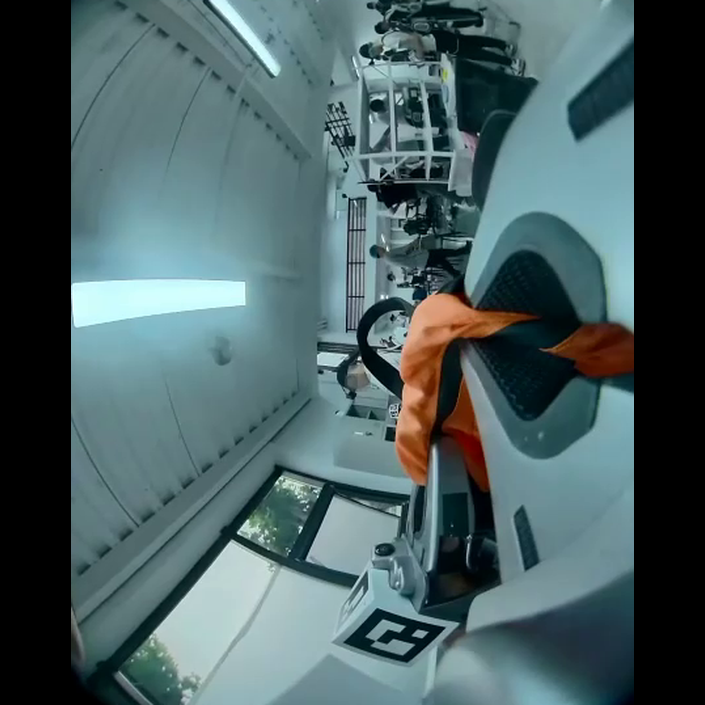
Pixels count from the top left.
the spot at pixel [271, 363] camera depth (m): 2.47
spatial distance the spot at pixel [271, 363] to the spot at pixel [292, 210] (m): 2.14
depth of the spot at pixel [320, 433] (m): 2.43
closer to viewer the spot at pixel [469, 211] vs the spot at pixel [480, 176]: spot at pixel [480, 176]
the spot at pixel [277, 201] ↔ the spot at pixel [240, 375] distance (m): 2.13
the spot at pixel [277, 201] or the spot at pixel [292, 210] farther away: spot at pixel [292, 210]
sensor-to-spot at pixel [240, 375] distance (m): 1.96
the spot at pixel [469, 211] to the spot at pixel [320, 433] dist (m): 3.86
